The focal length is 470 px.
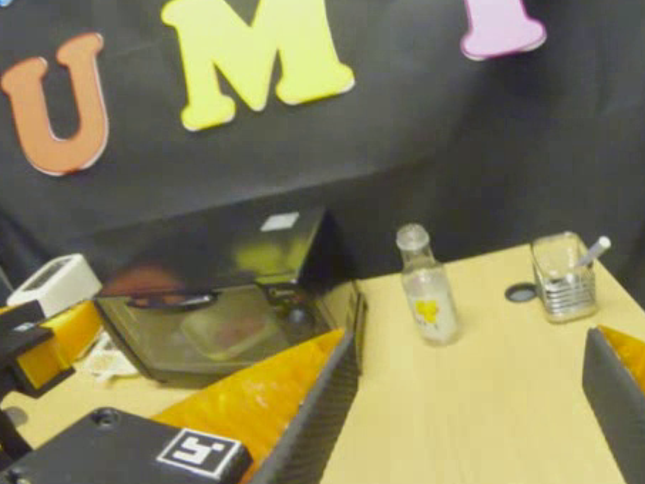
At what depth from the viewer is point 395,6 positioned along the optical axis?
2.289 feet

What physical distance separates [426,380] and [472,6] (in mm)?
695

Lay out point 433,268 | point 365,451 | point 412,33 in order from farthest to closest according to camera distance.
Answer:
1. point 412,33
2. point 433,268
3. point 365,451

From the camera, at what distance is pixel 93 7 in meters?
0.72

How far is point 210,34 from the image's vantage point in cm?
76.2

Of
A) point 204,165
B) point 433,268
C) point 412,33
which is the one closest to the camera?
point 433,268

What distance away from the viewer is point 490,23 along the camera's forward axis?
2.184ft

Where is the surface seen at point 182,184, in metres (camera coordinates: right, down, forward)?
(-0.285, -0.116, 0.875)

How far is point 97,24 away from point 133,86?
17.5 centimetres

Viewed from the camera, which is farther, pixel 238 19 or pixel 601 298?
pixel 238 19

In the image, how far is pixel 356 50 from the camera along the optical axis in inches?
29.31

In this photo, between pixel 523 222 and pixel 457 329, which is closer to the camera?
pixel 457 329

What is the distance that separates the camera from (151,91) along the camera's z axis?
80.5 cm

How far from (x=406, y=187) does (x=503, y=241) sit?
23.4 cm

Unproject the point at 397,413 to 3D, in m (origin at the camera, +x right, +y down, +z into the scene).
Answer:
(0.076, 0.241, 0.518)

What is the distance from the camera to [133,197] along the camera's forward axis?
2.955ft

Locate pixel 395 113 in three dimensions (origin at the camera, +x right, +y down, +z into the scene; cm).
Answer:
(12.6, -26.2, 77.4)

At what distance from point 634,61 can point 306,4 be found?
645mm

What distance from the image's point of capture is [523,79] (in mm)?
704

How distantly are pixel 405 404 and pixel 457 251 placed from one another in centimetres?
44.5

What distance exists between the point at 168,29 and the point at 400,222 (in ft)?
2.09

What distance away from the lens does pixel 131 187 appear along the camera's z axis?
35.11 inches

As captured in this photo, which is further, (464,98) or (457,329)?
(464,98)
